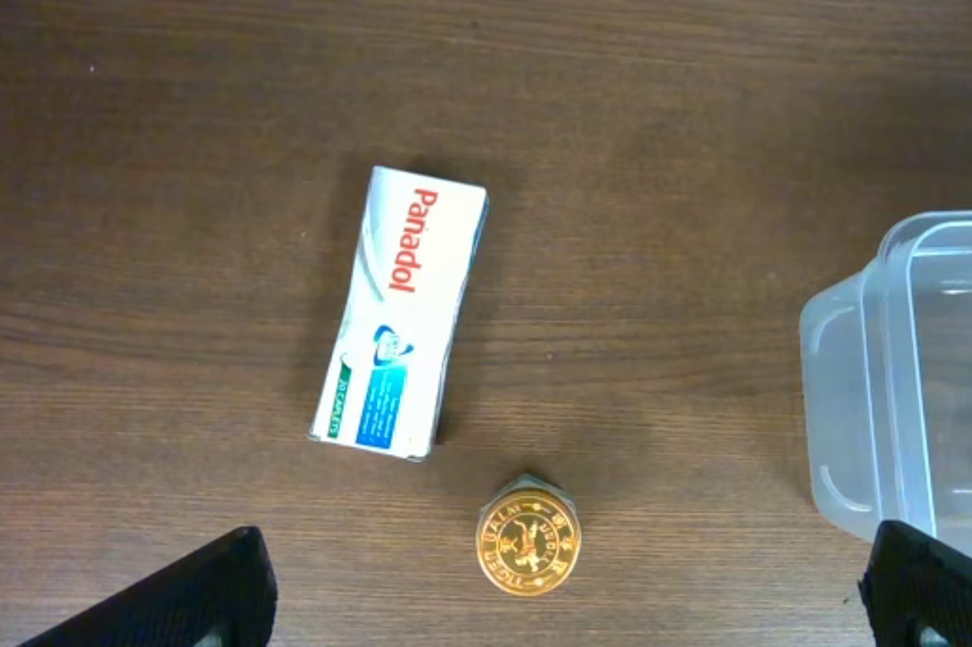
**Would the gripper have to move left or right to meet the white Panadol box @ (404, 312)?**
left

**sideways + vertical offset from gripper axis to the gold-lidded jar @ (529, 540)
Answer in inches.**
left 0.7, down 3.8

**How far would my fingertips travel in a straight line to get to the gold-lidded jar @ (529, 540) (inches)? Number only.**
5.6

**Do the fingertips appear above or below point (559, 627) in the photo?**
above

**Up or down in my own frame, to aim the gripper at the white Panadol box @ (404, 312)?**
down

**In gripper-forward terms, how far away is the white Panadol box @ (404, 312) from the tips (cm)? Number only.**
16.7

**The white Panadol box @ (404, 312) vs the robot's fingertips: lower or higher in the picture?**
higher

